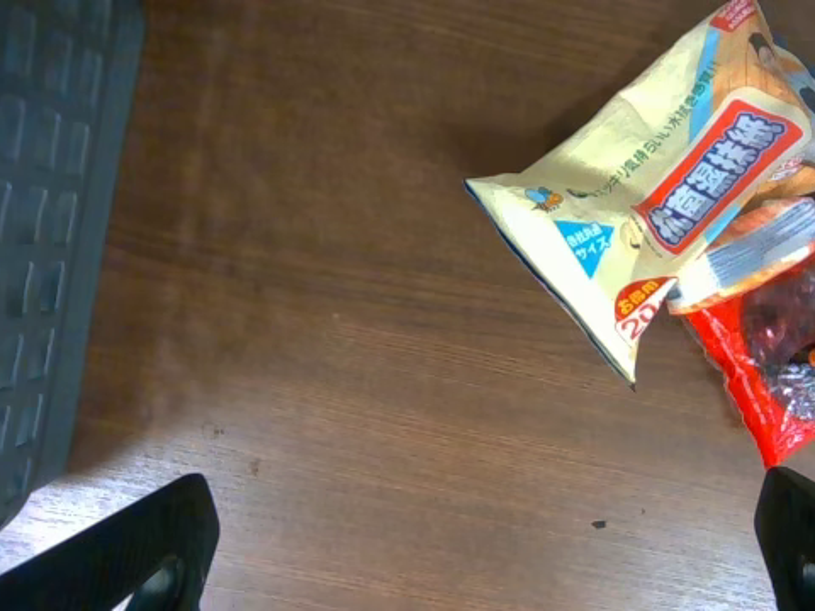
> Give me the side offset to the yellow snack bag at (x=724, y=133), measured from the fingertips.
12 cm to the right.
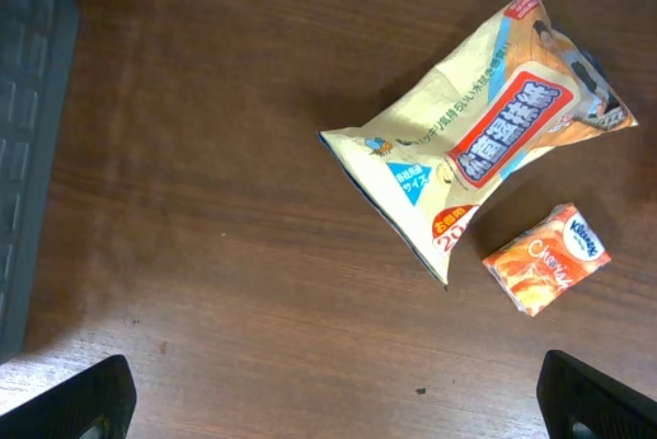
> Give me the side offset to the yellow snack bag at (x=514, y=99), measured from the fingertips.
12 cm to the right.
